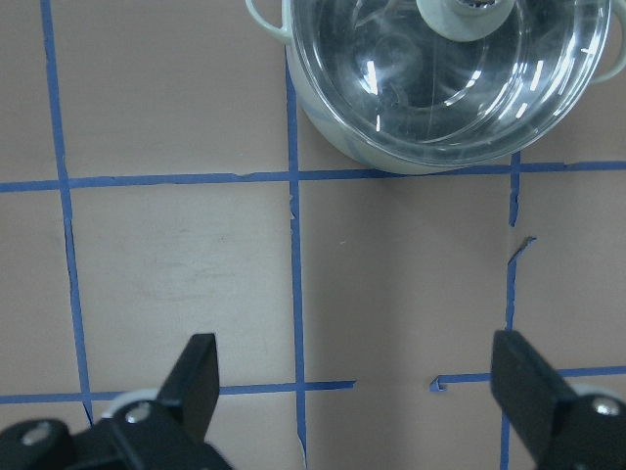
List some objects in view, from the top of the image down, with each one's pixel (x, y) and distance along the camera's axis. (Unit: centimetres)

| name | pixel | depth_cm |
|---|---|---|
| clear glass lid | [410, 91] | 41.3 |
| white pot | [475, 93] | 40.8 |

